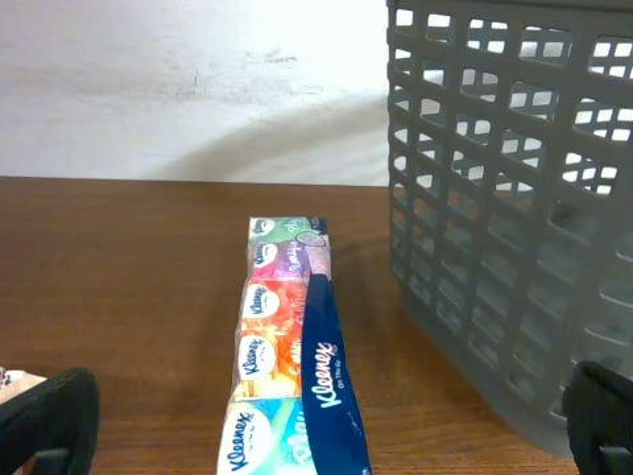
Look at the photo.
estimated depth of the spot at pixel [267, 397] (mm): 234
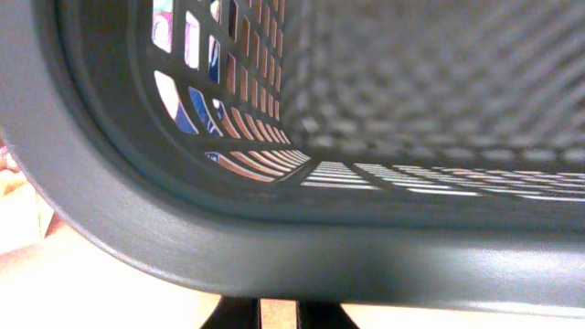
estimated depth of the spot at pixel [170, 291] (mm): 353
